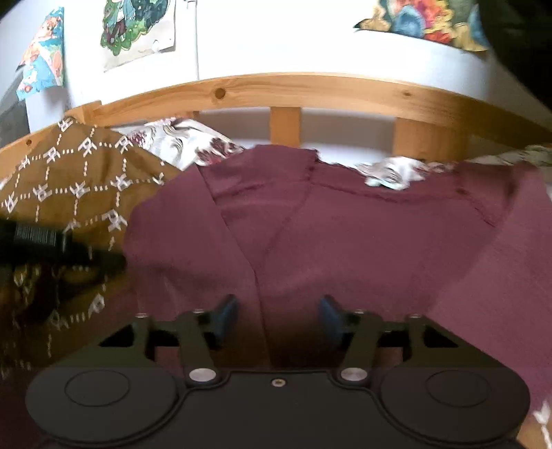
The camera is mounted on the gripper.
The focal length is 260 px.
> depth check: point column 165, row 281 beyond point column 406, row 120? Reply YES or NO.
NO
> So how far away from us is point column 295, row 66 in this picture?
about 14.2 inches
> How much distance separates the camera from point column 122, row 293?
about 8.5 inches
